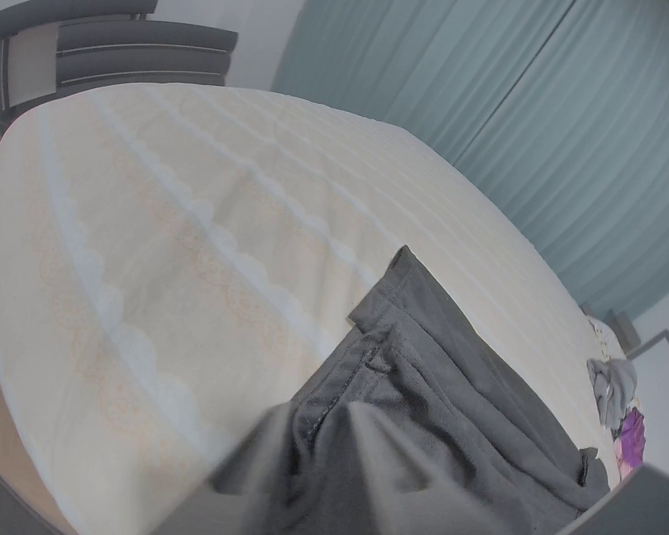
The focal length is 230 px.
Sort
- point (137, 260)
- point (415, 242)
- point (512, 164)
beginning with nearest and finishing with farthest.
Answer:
point (137, 260) → point (415, 242) → point (512, 164)

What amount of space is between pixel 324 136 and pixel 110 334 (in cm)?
40.2

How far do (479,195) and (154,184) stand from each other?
1.089 meters

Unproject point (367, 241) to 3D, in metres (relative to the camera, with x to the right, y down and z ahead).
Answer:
(0.030, -0.024, 0.215)

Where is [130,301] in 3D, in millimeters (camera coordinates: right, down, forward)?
(-99, 15, 89)

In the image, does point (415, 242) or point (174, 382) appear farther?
point (415, 242)

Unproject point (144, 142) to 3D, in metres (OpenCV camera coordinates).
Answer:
(-0.174, -0.122, 0.166)

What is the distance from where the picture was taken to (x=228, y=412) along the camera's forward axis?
83 mm

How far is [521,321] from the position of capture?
29.3cm

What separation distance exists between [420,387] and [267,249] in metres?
0.127

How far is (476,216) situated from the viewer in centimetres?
54.7

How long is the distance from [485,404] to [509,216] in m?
1.566

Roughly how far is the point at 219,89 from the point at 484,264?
54.5 cm

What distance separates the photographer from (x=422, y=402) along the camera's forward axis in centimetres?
11.3

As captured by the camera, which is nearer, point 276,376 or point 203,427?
point 203,427

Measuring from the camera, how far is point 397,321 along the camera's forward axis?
0.501ft

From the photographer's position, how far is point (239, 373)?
0.317ft

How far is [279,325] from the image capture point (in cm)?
12.2

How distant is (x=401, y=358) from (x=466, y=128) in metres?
1.593

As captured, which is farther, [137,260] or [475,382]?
[475,382]

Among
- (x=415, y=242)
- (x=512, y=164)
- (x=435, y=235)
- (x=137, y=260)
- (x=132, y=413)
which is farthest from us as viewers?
(x=512, y=164)

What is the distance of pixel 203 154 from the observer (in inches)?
7.51

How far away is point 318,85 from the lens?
5.160 ft
